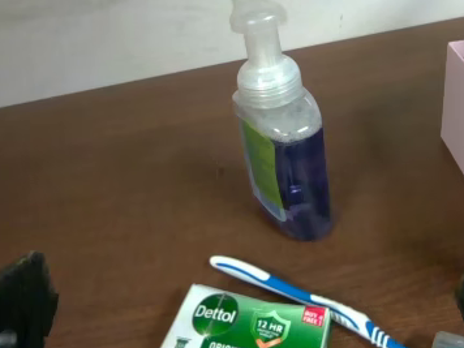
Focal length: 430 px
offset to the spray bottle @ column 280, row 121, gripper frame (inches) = 0.5 to the right / 1.7 down / 6.5 forward
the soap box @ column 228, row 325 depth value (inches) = 9.2
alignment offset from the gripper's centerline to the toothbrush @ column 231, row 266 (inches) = 0.8 to the left / 5.8 down
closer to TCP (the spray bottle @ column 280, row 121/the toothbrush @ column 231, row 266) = spray bottle
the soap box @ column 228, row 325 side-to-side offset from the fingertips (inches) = 0.7 to the left
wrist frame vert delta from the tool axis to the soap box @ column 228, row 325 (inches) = 5.2 down
